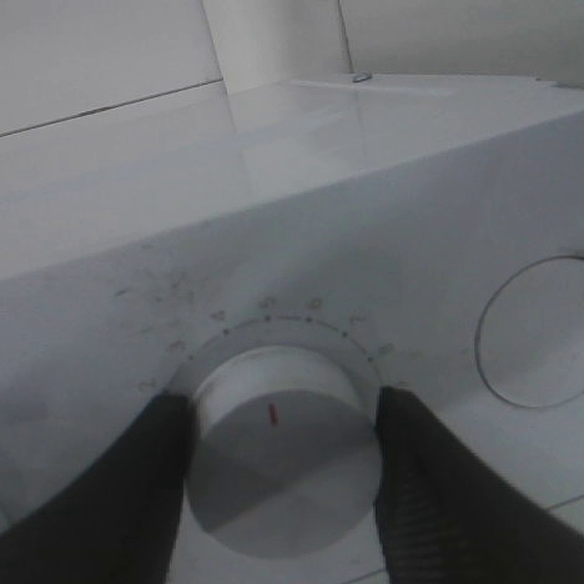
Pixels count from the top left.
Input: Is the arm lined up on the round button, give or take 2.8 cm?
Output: no
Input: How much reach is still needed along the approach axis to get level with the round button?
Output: 1.9 cm
